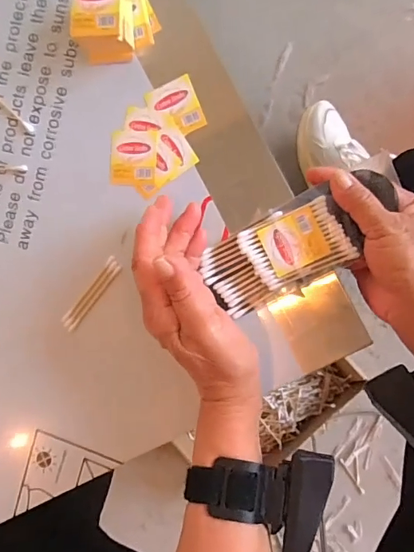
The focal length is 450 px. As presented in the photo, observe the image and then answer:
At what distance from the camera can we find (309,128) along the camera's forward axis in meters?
0.701

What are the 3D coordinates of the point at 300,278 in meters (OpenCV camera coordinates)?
(0.072, 0.002, 0.340)

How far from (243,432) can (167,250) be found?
0.468ft

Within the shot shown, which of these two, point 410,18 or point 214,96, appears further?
point 410,18

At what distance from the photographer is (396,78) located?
0.769 metres

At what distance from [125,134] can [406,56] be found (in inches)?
24.45

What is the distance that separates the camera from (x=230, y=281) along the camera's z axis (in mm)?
353

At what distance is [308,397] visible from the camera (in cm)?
74.1

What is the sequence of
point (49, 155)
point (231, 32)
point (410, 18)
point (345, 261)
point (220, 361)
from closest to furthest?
point (220, 361)
point (345, 261)
point (49, 155)
point (410, 18)
point (231, 32)

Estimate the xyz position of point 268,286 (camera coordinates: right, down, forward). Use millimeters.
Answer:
(48, 8, 344)

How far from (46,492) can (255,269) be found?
0.267 meters

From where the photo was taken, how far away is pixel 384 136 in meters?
0.771

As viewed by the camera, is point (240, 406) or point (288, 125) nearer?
point (240, 406)

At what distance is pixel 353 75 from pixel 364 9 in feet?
0.364

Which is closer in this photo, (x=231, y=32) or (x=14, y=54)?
(x=14, y=54)

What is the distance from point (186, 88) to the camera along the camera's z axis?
0.361m

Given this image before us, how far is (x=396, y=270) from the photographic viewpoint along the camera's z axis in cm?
29.6

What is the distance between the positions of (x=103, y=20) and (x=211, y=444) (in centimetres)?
31.4

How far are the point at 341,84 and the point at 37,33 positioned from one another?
0.561 metres

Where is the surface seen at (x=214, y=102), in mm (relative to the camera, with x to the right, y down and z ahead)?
(7, -136, 357)

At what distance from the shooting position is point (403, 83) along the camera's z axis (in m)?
0.767

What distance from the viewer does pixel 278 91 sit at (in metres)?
0.814

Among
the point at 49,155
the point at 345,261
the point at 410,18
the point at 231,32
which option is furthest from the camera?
the point at 231,32
